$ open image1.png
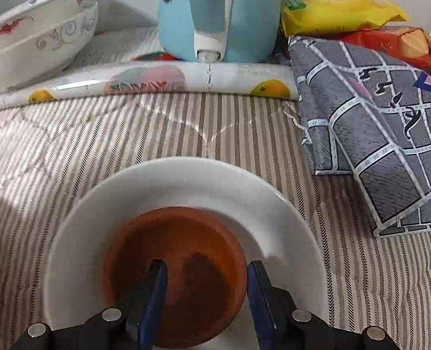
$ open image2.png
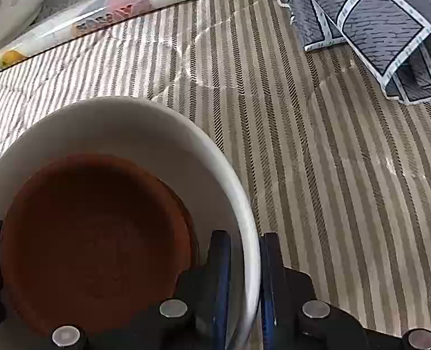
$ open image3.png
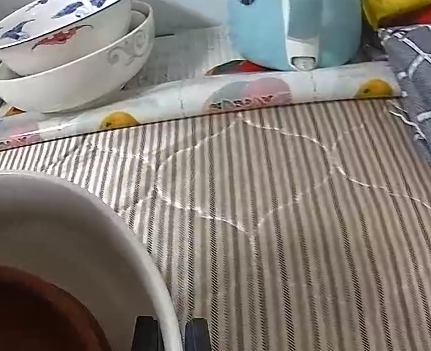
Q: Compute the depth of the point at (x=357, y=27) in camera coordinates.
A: 0.388 m
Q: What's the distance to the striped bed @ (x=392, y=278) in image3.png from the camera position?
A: 0.251 m
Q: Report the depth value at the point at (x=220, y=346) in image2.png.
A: 0.073 m
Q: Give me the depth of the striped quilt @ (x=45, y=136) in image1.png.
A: 0.210 m
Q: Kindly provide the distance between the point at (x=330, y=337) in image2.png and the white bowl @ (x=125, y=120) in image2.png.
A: 0.100 m
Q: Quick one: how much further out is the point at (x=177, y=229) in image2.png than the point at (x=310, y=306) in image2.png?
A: 0.035 m
